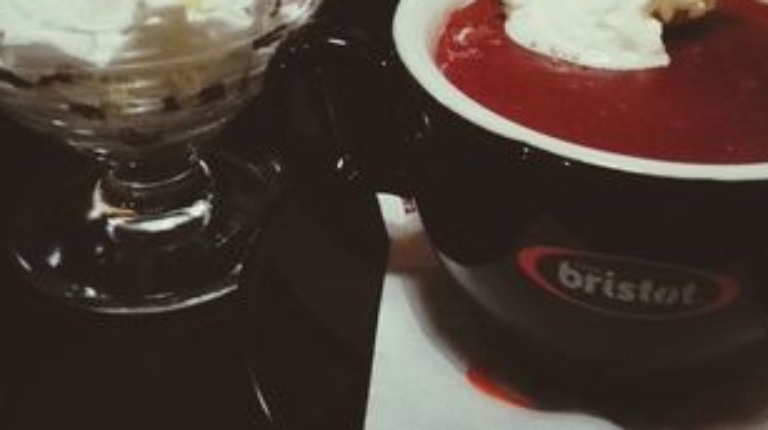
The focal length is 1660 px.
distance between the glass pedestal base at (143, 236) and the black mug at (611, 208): 0.135 m
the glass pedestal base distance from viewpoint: 0.386 m
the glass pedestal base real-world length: 0.061 m
